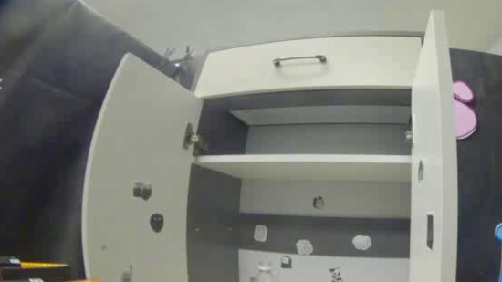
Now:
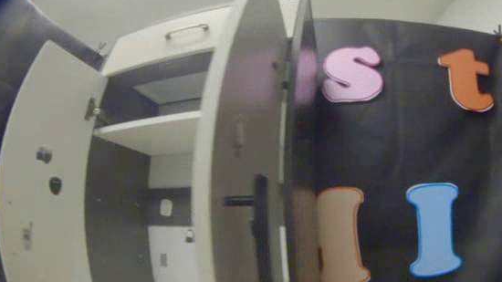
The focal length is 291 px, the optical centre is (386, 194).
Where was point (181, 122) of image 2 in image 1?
[303, 163]
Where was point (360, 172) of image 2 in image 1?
hidden
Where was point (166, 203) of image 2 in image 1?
[261, 229]
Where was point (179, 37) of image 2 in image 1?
[291, 67]
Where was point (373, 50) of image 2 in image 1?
[466, 85]
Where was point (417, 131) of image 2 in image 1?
out of view
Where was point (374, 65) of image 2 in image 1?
[468, 101]
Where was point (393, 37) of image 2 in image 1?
[484, 72]
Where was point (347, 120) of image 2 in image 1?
hidden
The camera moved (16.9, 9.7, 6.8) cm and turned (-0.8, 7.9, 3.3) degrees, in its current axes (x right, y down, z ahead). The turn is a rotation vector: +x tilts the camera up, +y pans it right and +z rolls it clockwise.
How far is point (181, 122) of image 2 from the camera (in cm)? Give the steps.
In image 1: (303, 163)
Lens distortion: too large to triangulate
Estimated depth ≈ 46.8 cm
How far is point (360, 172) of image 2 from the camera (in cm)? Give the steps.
In image 1: hidden, so can't triangulate
Estimated depth ≈ 82.7 cm
